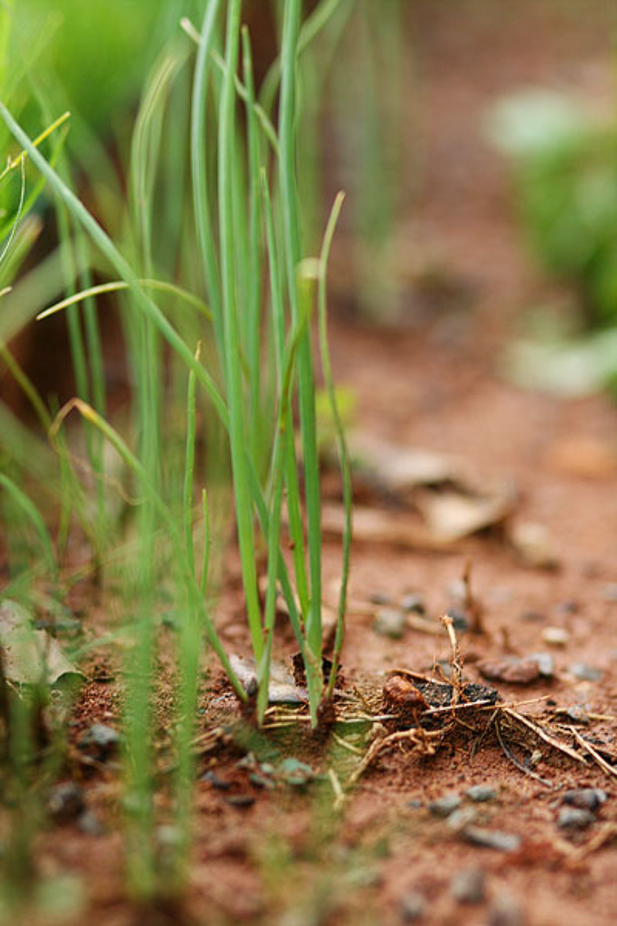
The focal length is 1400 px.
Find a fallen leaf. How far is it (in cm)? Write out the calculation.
Position in the image: (465, 511)
Endpoints: (424, 517), (514, 503)
Apparent size = sqrt((514 - 424)^2 + (517 - 503)^2) = 91 px
Real size ≈ 3.6 cm
Distance from the camera = focal length * real size / apparent size = 1400 * 3.6 / 91 = 55.4 cm
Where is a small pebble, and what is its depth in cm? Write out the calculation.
Position in the image: (492, 838)
Endpoints: (463, 832), (520, 844)
Apparent size = sqrt((520 - 463)^2 + (844 - 832)^2) = 58 px
Real size ≈ 1.3 cm
Distance from the camera = focal length * real size / apparent size = 1400 * 1.3 / 58 = 31.4 cm
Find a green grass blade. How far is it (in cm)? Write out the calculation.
Position in the image: (341, 443)
Endpoints: (332, 689), (337, 198)
Apparent size = sqrt((337 - 332)^2 + (689 - 198)^2) = 491 px
Real size ≈ 11.7 cm
Distance from the camera = focal length * real size / apparent size = 1400 * 11.7 / 491 = 33.4 cm
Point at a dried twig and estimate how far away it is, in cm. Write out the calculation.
Position in the image: (395, 738)
Endpoints: (349, 778), (446, 727)
Apparent size = sqrt((446 - 349)^2 + (778 - 727)^2) = 110 px
Real size ≈ 2.7 cm
Distance from the camera = focal length * real size / apparent size = 1400 * 2.7 / 110 = 34.4 cm
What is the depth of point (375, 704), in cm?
36.1
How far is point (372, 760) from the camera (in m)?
0.341
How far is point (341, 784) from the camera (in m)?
0.329
